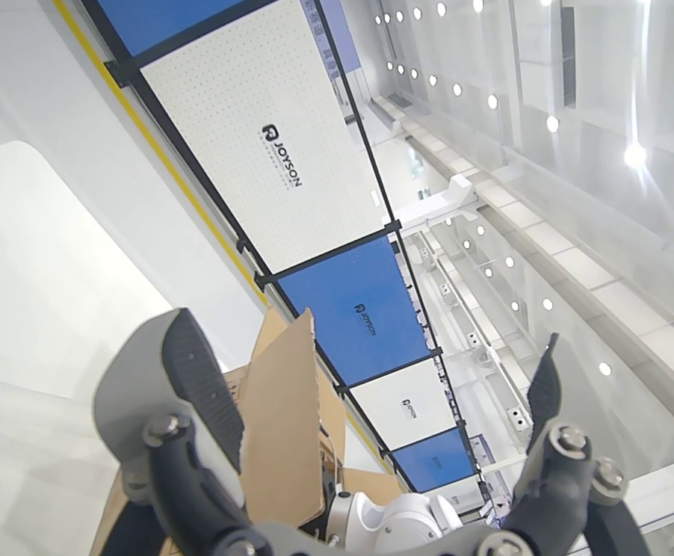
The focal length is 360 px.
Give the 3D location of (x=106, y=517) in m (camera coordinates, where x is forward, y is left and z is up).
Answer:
(0.352, 0.240, -0.246)

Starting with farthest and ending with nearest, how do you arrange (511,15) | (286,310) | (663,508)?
(511,15), (663,508), (286,310)

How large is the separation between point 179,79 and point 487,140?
22.580 ft

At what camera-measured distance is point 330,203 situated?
2630 mm

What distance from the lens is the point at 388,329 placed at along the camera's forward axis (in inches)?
129.71

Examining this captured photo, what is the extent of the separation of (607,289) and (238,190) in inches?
222.24

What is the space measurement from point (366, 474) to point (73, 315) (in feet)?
1.691

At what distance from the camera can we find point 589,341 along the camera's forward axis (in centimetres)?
548.5

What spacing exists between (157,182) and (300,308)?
4.692 ft

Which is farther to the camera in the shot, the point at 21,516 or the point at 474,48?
the point at 474,48

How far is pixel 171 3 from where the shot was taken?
2.049m

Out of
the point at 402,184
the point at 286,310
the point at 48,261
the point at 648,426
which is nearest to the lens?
the point at 48,261

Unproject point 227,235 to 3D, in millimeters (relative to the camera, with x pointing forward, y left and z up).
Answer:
(2675, 775, 297)

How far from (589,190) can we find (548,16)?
256.3cm

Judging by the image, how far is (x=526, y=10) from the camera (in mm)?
5265

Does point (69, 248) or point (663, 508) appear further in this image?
point (663, 508)

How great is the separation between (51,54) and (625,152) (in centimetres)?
603.1

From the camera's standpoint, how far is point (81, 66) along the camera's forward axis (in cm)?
188.5

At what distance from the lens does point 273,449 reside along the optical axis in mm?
305

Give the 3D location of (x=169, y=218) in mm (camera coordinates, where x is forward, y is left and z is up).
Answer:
(2094, 919, 324)

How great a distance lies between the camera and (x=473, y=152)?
792.0 cm

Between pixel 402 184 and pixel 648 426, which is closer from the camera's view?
pixel 648 426

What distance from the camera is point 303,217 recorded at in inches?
104.91
